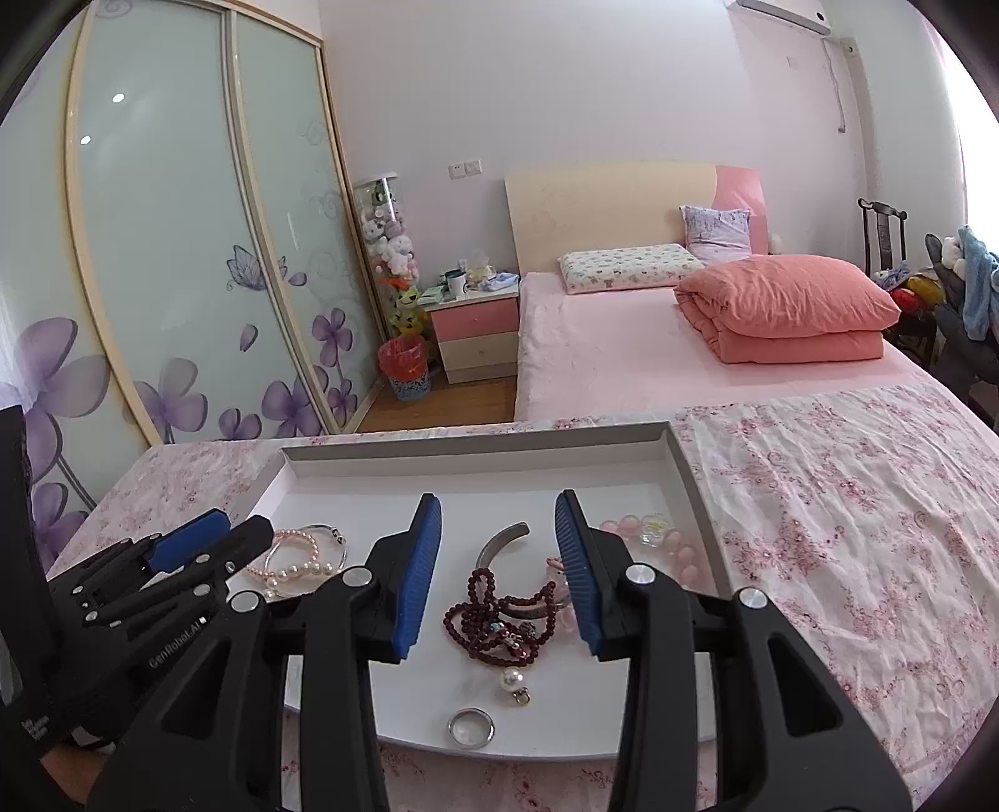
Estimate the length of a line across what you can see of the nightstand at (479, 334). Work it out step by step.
Actual span ≈ 46.3 cm
Edges: (470, 290), (488, 378)
Apparent span = √((488 − 470)² + (378 − 290)²) = 90 px
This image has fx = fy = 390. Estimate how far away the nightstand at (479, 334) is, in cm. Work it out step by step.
Depth = focal length × actual span / apparent span = 390 × 46.3 / 90 = 200.6 cm
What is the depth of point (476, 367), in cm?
199.9
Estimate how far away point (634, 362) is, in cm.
104.1
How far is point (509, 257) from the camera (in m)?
2.040
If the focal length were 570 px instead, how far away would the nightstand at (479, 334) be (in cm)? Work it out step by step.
Depth = focal length × actual span / apparent span = 570 × 46.3 / 90 = 293.2 cm
